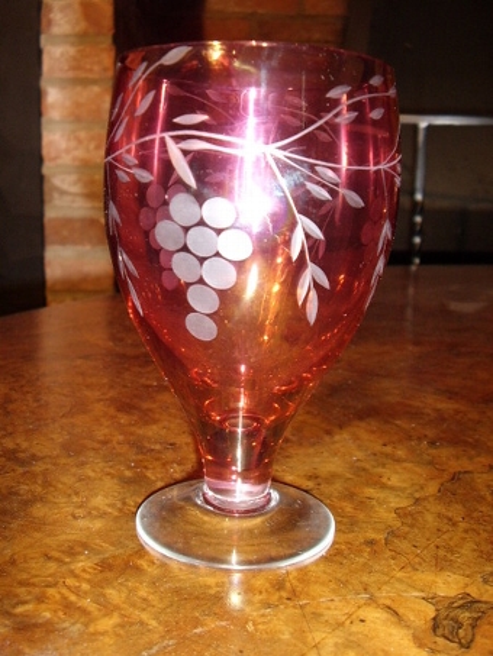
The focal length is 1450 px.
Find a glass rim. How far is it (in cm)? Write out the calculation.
Pixel: (258, 45)
Edges: (122, 51), (392, 65)
Span in the image = √((392 − 122)² + (65 − 51)²) = 270 px
Actual span ≈ 7.5 cm
Distance from the camera = focal length × actual span ÷ span in the image = 1450 × 7.5 ÷ 270 = 40.3 cm
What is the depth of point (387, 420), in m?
0.587
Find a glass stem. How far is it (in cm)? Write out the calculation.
Pixel: (238, 465)
Edges: (235, 514), (241, 414)
Span in the image = √((241 − 235)² + (514 − 414)²) = 100 px
Actual span ≈ 3.2 cm
Distance from the camera = focal length × actual span ÷ span in the image = 1450 × 3.2 ÷ 100 = 46.4 cm
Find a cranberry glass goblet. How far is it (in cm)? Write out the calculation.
Pixel: (245, 264)
Edges: (232, 568), (258, 42)
Span in the image = √((258 − 232)² + (568 − 42)²) = 527 px
Actual span ≈ 15.1 cm
Distance from the camera = focal length × actual span ÷ span in the image = 1450 × 15.1 ÷ 527 = 41.5 cm
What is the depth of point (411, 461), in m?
0.531
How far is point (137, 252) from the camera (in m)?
0.422
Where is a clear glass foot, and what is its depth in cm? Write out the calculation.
Pixel: (235, 533)
Edges: (137, 524), (334, 533)
Span in the image = √((334 − 137)² + (533 − 524)²) = 197 px
Actual span ≈ 6.1 cm
Distance from the camera = focal length × actual span ÷ span in the image = 1450 × 6.1 ÷ 197 = 44.9 cm
